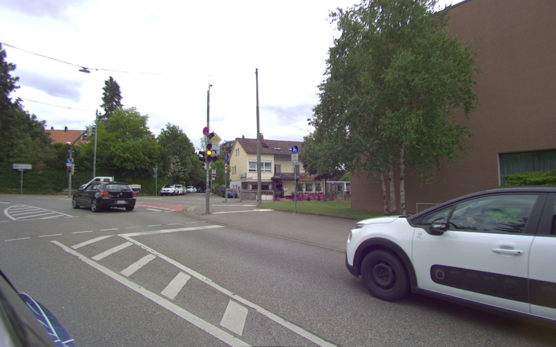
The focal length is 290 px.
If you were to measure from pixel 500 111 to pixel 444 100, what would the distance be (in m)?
4.68

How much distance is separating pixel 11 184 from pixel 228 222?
3259 cm

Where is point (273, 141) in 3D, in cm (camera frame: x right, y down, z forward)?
(3, -545, 5251)

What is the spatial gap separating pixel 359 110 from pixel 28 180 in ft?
120

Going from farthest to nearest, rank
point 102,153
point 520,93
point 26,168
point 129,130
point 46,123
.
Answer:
point 46,123, point 129,130, point 102,153, point 26,168, point 520,93

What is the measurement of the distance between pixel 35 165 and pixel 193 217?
30.7 metres

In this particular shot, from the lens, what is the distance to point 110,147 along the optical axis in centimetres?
3649

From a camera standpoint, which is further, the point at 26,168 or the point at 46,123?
the point at 46,123

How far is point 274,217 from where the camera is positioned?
12731 millimetres

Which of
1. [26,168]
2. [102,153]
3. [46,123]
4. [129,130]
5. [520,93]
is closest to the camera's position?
[520,93]

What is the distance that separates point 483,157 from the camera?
42.8ft

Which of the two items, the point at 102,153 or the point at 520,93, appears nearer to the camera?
the point at 520,93

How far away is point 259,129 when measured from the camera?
2227 centimetres

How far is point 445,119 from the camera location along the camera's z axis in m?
10.4

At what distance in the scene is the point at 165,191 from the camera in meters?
38.8

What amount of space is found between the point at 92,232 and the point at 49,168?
31.0m

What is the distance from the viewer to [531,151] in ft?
39.7

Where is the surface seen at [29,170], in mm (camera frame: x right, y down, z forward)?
(-26315, -262, 31147)

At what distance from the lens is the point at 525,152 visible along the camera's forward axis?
1227 centimetres

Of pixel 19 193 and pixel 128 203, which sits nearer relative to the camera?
pixel 128 203

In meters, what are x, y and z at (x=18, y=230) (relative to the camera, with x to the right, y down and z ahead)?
(-7.62, 1.69, 8.63)

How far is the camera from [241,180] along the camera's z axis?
4711 cm

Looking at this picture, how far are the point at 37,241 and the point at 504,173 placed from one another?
56.4 ft
